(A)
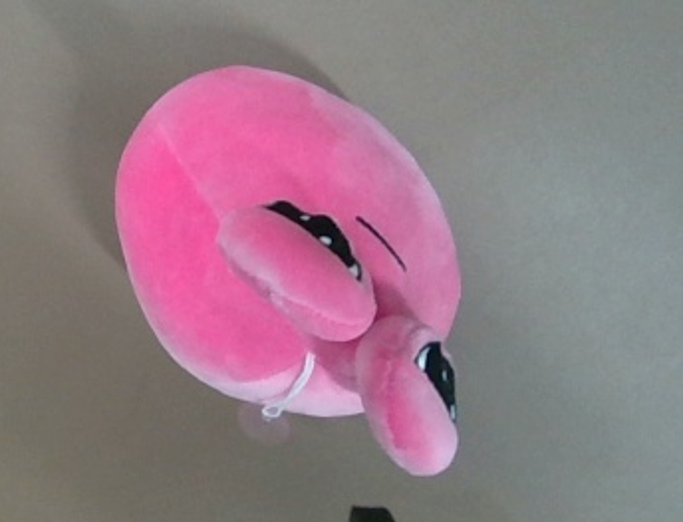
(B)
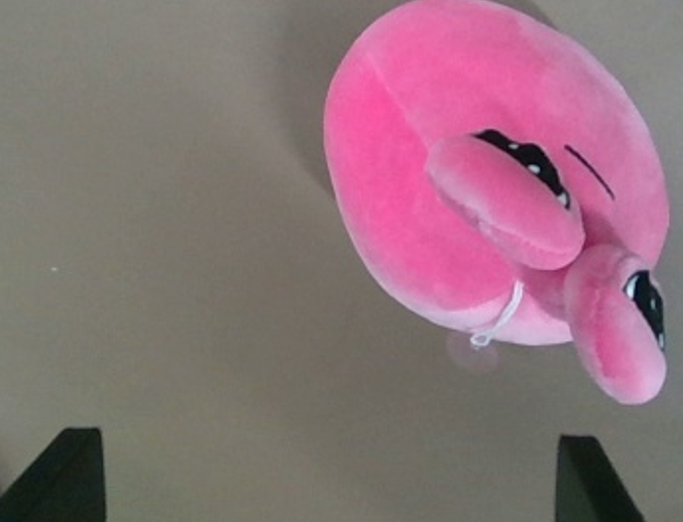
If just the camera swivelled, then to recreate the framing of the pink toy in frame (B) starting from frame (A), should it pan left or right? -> left
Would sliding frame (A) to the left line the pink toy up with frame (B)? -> no
